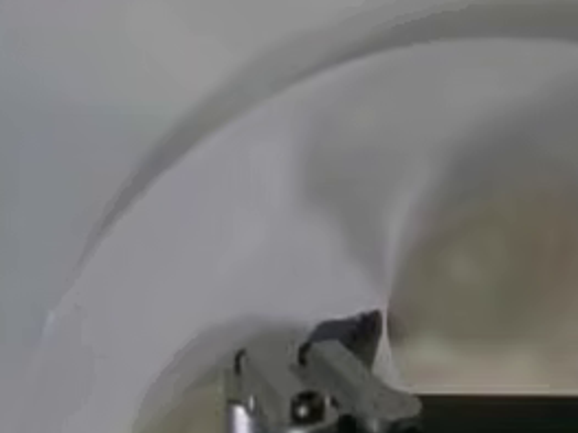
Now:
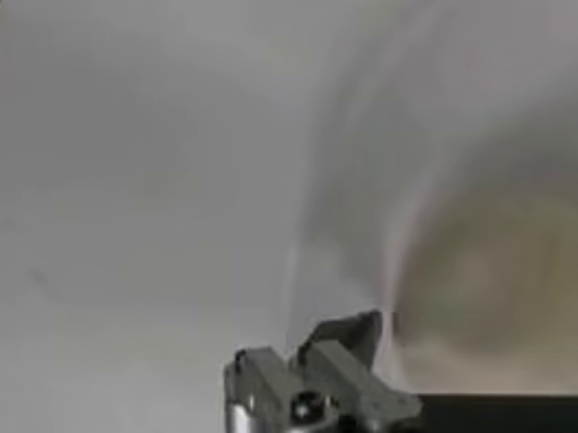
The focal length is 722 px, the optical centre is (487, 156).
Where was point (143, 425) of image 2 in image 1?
out of view
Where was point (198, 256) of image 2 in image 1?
out of view
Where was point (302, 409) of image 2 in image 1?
on the gripper
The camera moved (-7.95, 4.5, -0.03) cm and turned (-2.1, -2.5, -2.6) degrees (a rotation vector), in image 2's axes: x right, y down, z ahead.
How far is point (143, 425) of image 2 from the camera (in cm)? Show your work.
In image 1: out of view, so can't triangulate
Estimated depth: about 24.6 cm
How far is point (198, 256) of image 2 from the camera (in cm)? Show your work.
In image 1: out of view, so can't triangulate
Estimated depth: about 24.9 cm
